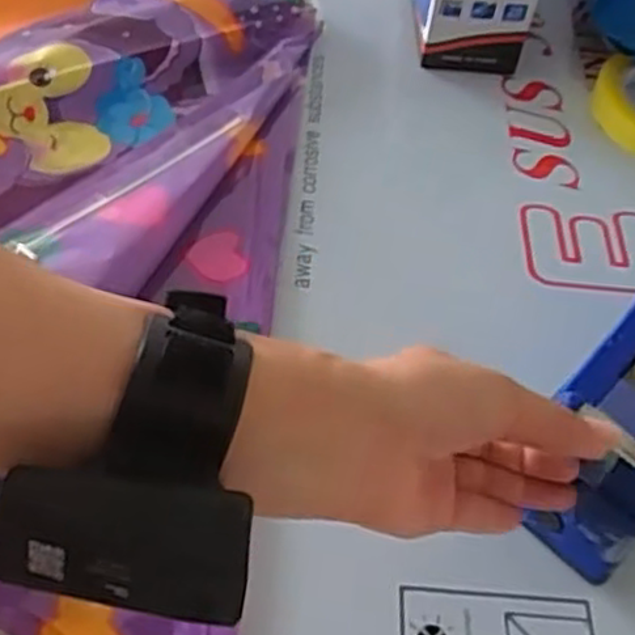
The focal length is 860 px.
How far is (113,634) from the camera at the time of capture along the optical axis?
40.3cm

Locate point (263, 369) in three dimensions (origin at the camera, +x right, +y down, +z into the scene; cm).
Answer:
(-1.7, 1.6, 28.1)

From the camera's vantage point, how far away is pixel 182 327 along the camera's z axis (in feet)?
0.908

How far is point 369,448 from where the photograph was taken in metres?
0.293

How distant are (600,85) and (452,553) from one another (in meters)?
0.390

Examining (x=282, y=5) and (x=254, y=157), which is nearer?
(x=254, y=157)

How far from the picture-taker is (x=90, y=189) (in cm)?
53.8

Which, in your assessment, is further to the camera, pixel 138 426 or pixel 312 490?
pixel 312 490

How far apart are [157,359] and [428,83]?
17.99 inches

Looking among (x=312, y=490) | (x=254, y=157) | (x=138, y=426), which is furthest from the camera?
(x=254, y=157)

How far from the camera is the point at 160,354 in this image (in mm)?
265

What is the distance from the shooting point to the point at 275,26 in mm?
633

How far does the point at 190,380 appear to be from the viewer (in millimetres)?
265

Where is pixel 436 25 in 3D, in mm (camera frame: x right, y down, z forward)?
(89, -218, 626)

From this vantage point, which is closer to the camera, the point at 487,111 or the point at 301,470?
the point at 301,470

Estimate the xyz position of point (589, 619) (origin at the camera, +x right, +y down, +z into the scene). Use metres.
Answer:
(0.129, 0.141, 0.427)

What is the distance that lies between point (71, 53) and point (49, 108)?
0.045 m

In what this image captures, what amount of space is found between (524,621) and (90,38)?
469mm

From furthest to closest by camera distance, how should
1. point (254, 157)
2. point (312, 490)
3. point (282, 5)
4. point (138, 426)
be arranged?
point (282, 5)
point (254, 157)
point (312, 490)
point (138, 426)

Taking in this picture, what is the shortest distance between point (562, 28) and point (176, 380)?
22.83 inches

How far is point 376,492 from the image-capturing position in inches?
11.75

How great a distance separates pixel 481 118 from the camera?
640mm

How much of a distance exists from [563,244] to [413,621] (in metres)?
0.270
